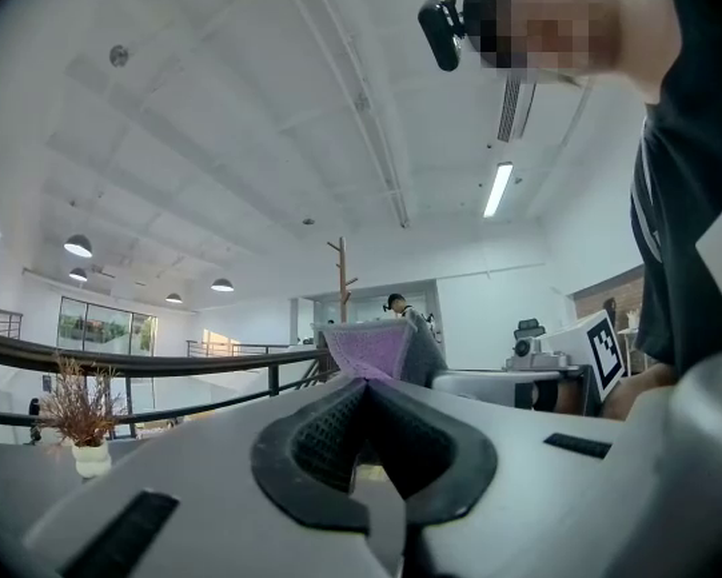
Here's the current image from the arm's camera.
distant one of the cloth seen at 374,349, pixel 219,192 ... Pixel 219,192
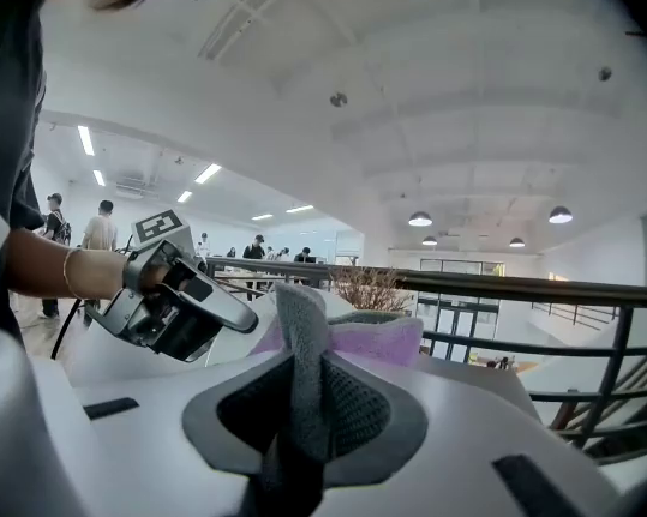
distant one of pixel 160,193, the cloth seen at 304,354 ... Pixel 160,193
